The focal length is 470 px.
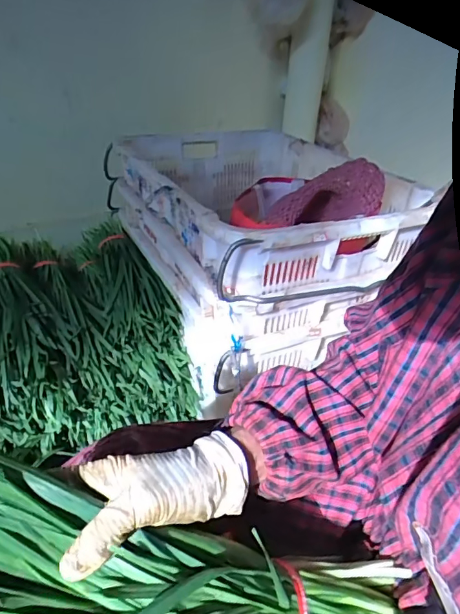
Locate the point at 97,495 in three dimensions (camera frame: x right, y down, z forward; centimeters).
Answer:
(-8.8, 12.4, 30.9)

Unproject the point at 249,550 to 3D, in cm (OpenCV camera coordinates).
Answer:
(1.4, 17.4, 33.3)

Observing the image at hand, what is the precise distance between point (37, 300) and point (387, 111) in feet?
3.94

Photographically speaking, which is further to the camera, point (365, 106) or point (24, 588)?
point (365, 106)

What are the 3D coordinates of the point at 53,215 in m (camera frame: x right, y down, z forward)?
(-0.542, -0.280, 1.435)

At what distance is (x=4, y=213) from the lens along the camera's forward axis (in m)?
1.26

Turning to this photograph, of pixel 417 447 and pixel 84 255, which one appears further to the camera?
pixel 84 255

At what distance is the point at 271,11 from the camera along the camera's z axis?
4.012 ft

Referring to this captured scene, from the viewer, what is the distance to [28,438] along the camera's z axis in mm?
887

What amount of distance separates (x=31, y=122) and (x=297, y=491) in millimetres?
992

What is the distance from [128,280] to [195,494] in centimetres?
73.5

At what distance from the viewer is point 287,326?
77.6 centimetres

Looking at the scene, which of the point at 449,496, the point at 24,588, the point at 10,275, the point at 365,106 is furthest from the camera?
the point at 365,106

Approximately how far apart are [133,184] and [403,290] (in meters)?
0.87

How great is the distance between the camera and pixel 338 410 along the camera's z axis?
1.258 ft

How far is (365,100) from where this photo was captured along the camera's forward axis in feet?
4.76

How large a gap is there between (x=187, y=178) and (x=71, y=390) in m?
0.66

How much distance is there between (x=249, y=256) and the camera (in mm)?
677

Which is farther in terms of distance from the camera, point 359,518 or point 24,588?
point 359,518

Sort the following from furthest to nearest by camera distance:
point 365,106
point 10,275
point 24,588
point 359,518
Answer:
point 365,106 → point 10,275 → point 359,518 → point 24,588

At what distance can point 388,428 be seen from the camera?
34.1 centimetres

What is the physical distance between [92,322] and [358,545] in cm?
68.3

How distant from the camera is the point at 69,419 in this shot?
0.90m
